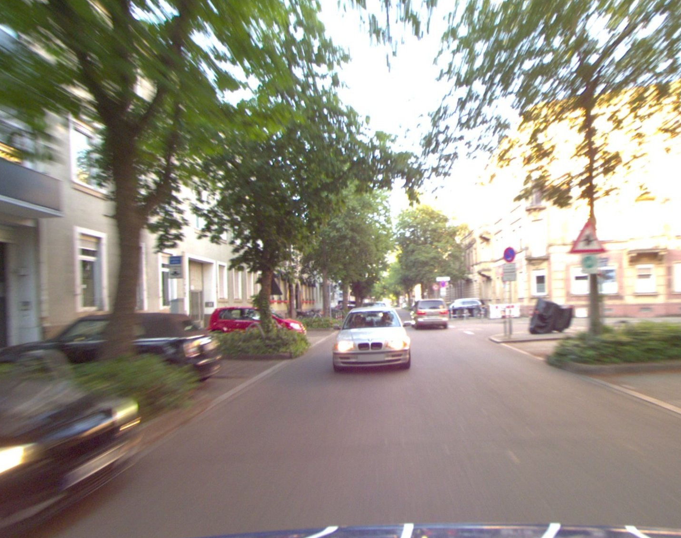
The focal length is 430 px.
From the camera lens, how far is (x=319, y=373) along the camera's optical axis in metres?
10.2

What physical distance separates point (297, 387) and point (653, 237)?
85.8ft

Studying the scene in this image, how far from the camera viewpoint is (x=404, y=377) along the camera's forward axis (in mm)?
9002

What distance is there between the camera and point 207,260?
24198 millimetres

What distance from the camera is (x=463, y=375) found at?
9020mm

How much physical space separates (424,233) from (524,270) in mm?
20879

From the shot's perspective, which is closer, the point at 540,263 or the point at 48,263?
the point at 48,263

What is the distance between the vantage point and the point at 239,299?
2908 centimetres

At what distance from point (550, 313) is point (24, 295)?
17253 millimetres

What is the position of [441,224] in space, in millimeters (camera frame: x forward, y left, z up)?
(45319, -10974, 4655)

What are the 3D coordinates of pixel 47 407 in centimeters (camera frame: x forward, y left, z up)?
(411, 248, -122)

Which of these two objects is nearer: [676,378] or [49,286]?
[676,378]

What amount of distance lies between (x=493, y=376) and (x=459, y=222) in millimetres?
41827

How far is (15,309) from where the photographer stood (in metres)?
13.1

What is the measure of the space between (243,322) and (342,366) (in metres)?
8.21

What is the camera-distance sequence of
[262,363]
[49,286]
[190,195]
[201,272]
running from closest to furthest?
[190,195]
[262,363]
[49,286]
[201,272]

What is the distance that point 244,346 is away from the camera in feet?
42.8

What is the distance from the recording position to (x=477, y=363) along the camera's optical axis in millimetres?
10624

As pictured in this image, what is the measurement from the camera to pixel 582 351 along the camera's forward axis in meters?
8.73

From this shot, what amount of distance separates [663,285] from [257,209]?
2635 cm

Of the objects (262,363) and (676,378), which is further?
(262,363)

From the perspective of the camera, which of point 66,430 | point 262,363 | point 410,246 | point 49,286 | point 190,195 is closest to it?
point 66,430

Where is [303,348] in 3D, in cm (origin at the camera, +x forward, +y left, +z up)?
(1396, 106, -254)
